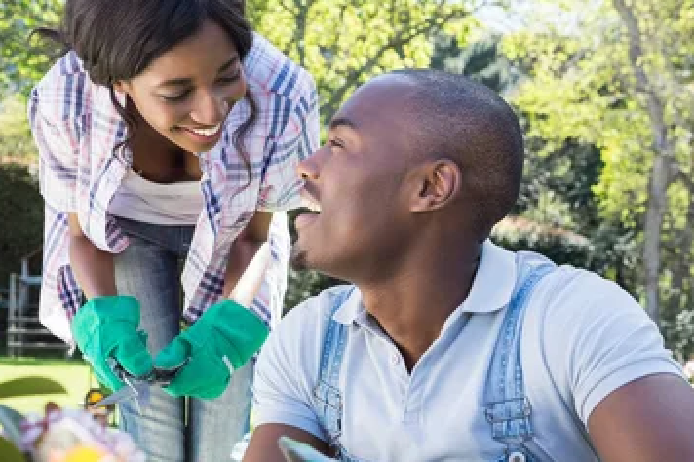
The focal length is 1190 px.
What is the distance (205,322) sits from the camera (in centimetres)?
280

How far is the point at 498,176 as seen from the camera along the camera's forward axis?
81.2 inches

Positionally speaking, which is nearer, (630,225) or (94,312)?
(94,312)

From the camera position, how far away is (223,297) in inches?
119

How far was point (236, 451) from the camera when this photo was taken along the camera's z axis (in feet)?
8.94

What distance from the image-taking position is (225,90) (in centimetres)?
262

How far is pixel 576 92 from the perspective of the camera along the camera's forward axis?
57.9ft

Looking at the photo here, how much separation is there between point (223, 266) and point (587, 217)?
19.6 meters

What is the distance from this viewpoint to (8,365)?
1259 cm

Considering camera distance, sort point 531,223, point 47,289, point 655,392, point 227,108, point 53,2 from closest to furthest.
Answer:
point 655,392
point 227,108
point 47,289
point 53,2
point 531,223

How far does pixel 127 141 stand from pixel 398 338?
109 centimetres

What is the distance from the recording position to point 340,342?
6.60 ft

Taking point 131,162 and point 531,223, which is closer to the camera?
point 131,162

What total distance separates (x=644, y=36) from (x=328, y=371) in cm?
1520

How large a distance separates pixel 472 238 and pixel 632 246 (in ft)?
53.2

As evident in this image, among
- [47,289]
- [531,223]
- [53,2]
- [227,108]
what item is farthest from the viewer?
[531,223]

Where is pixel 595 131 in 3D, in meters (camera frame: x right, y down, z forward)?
(3.62, -1.45, 17.83)

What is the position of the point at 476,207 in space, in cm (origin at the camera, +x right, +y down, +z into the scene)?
(22, -4, 204)

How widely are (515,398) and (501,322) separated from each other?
12 cm

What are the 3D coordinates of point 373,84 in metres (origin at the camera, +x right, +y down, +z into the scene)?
(0.04, -0.25, 2.08)

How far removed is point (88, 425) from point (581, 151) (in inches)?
872

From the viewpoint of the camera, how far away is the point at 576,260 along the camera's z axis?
1788 centimetres

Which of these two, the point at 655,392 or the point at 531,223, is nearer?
the point at 655,392
